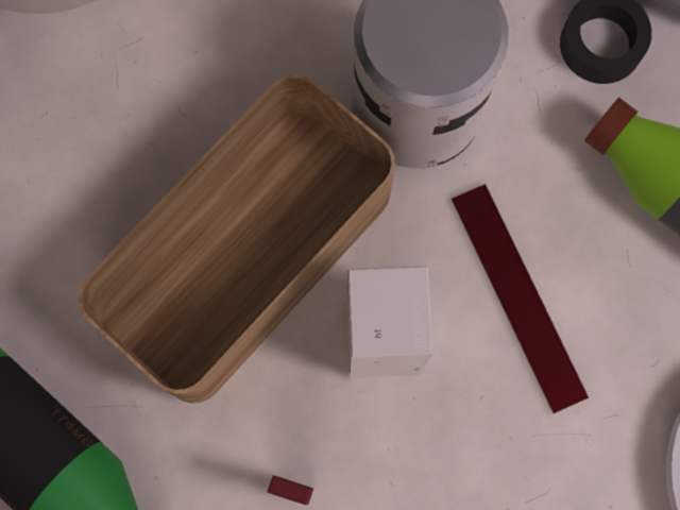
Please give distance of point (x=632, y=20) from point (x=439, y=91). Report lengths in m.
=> 0.169 metres
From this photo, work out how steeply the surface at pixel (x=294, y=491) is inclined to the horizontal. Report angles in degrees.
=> 0 deg
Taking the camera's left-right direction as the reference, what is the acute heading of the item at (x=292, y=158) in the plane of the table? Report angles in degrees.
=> 48 deg
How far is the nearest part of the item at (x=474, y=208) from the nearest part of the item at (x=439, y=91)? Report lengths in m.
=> 0.020 metres
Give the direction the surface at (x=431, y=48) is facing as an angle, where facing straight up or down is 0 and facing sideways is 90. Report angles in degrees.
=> 0 deg
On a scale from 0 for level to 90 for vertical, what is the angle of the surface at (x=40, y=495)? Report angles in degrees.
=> 19 deg
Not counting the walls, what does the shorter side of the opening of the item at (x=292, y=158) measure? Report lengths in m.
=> 0.075 metres
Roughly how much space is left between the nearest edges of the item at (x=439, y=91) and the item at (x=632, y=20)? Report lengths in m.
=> 0.052 metres
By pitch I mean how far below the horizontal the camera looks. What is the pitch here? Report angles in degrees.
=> 78 deg
